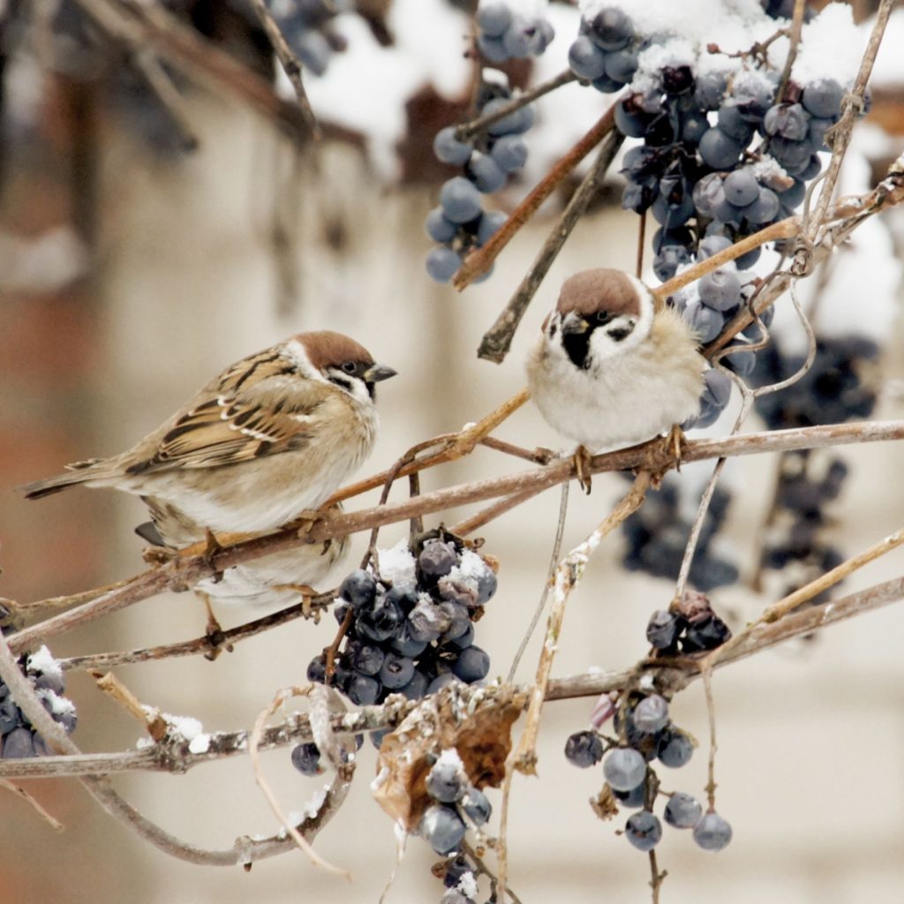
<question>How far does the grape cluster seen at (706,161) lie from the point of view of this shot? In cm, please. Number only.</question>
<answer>60.4</answer>
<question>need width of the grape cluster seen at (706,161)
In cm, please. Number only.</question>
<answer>7.4</answer>
